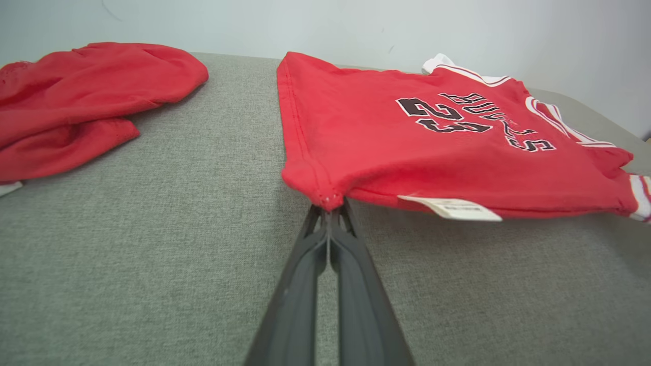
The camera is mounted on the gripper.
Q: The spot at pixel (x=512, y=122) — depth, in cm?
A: 31.5cm
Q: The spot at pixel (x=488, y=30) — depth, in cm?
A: 55.6cm
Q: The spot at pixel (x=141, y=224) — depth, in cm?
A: 14.6cm
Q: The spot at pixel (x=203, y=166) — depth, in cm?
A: 18.1cm
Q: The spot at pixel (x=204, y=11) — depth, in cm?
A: 45.2cm
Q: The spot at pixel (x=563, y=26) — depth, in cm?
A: 56.9cm
